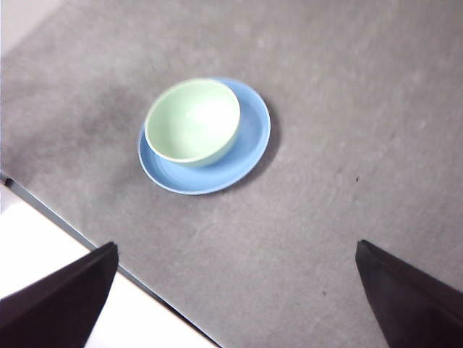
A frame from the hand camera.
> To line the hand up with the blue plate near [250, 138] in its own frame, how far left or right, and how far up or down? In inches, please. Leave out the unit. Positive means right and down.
0.8, 2.0
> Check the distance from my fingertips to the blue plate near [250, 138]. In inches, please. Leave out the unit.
14.0
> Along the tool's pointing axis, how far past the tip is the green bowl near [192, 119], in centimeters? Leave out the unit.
38.7
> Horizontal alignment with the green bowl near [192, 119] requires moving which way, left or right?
left
